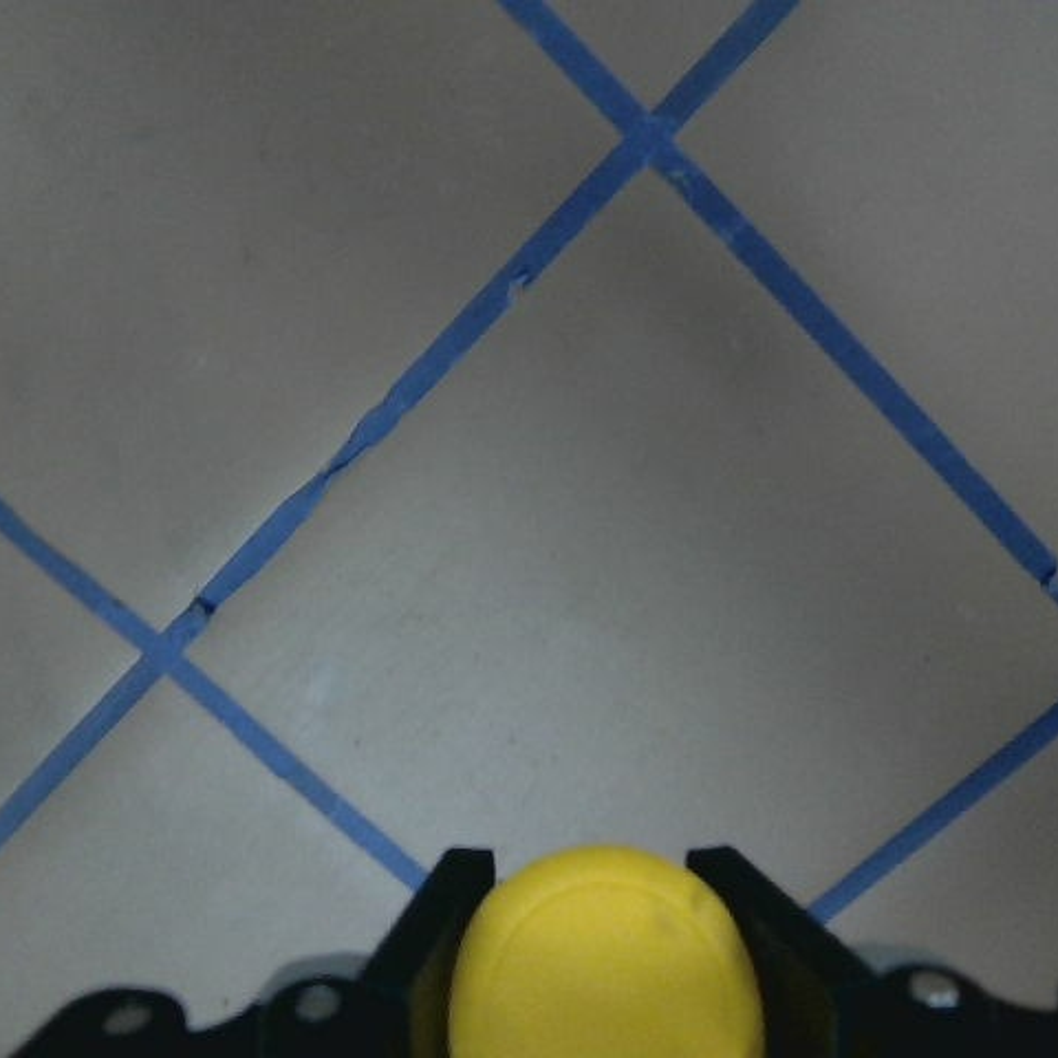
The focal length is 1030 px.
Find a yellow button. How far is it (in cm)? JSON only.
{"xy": [607, 953], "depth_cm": 12.5}
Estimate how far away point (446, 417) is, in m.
0.343
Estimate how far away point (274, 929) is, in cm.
39.4
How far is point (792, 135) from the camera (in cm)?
31.6
